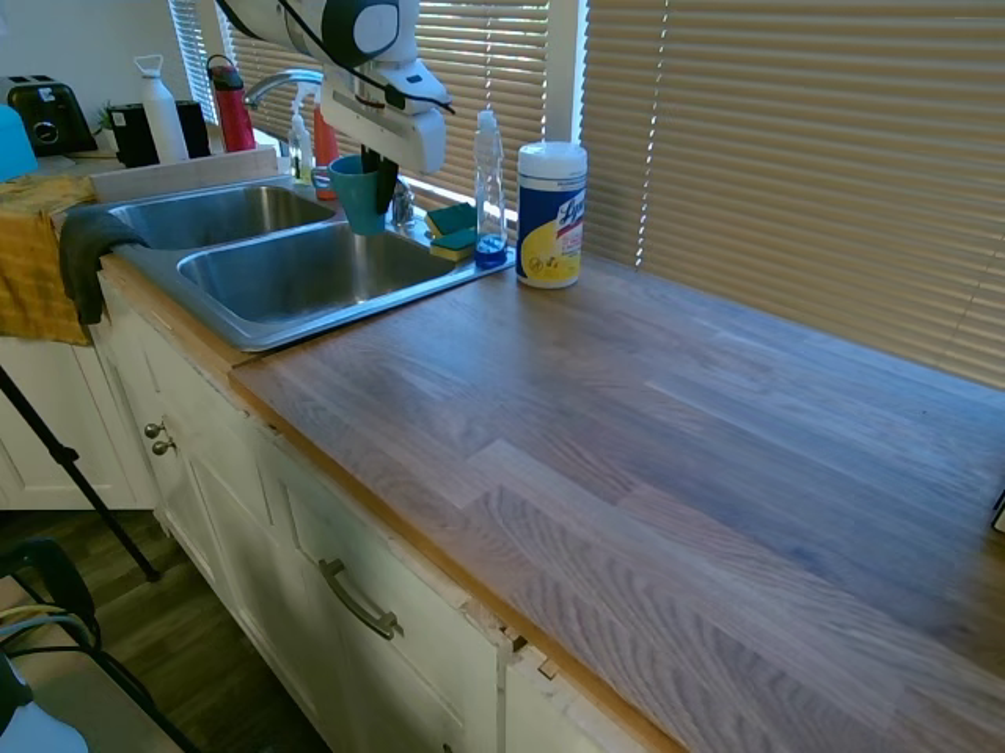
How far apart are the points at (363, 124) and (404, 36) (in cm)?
13.3
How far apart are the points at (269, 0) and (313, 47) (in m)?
0.058
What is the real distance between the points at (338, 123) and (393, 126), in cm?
10.7
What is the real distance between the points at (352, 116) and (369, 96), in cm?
7.9
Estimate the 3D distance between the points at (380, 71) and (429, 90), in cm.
5.8
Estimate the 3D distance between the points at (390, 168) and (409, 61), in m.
0.144
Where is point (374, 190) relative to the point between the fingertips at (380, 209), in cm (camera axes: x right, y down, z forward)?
-0.3, -1.8, -2.9
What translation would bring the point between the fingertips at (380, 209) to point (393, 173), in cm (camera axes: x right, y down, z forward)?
2.7, -3.6, -5.0
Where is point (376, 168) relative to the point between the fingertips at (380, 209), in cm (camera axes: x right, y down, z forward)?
0.4, -4.0, -5.5
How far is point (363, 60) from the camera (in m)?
0.645
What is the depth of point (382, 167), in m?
0.829
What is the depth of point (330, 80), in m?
0.799
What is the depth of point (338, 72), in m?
0.787
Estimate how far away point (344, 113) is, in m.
0.814
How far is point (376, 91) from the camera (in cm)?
72.8
